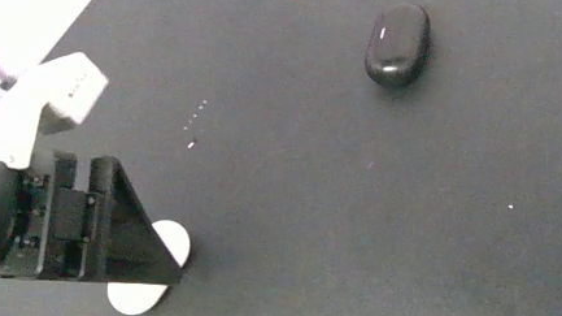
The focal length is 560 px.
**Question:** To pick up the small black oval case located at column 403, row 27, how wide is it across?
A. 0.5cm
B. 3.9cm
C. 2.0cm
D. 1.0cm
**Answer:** B.

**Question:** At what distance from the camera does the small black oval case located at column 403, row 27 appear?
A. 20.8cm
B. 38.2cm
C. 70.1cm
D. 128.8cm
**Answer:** B.

